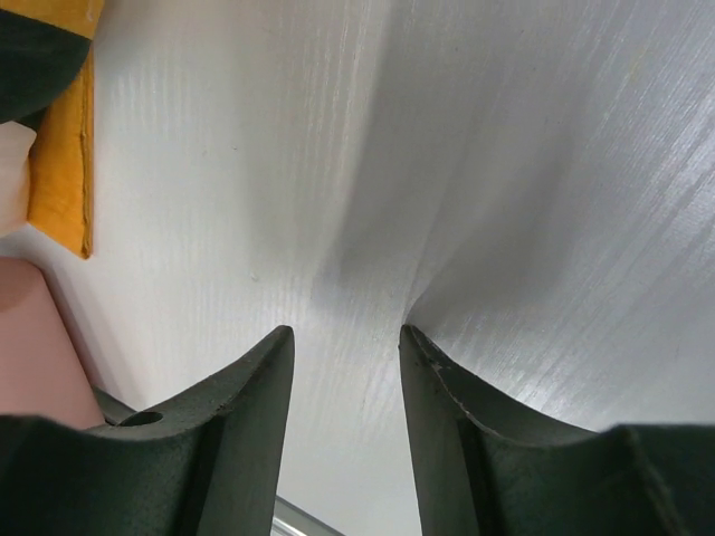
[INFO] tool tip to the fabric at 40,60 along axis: 4.2 cm.
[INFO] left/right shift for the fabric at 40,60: Left: 8.4 cm.
